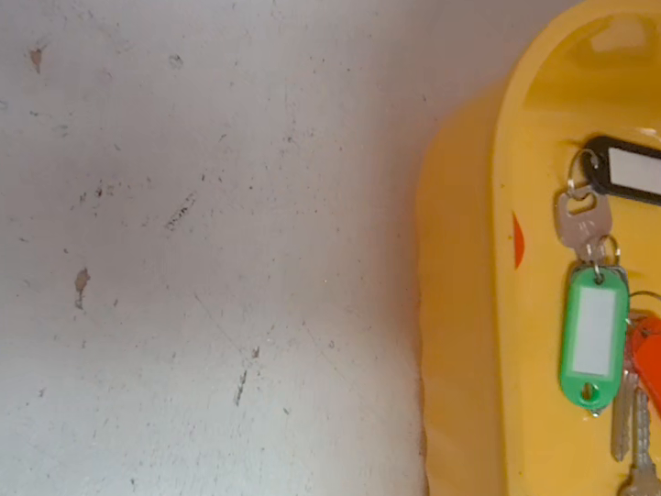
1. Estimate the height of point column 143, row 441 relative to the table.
It's 0.0 centimetres up.
